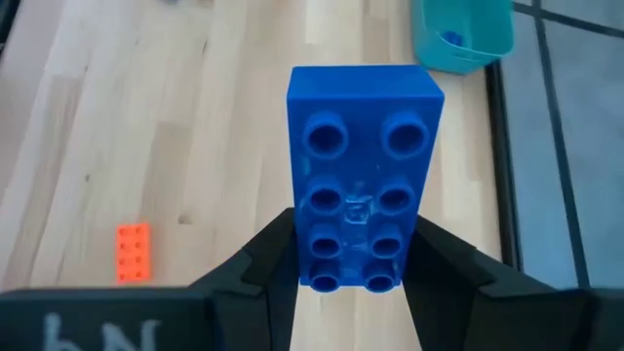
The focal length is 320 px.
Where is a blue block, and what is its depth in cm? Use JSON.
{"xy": [365, 108], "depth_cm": 6.6}
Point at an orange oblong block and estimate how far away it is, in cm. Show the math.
Position in the image: (133, 247)
Opposite edges: (116, 253), (149, 253)
Apparent size = 149 - 116 = 33 px
Actual size ≈ 3.5 cm
Depth = focal length · actual size / apparent size = 320 · 3.5 / 33 = 33.9 cm
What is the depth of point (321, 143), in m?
0.07
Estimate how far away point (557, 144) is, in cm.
163.8
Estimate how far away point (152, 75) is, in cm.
42.5
